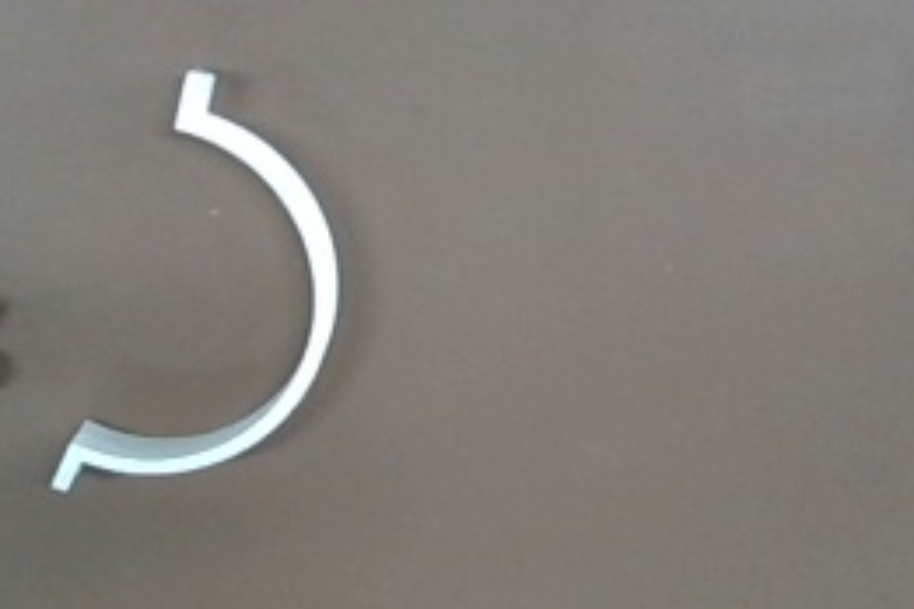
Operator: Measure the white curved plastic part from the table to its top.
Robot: Approx. 1.6 cm
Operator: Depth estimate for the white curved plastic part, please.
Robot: Approx. 59.9 cm
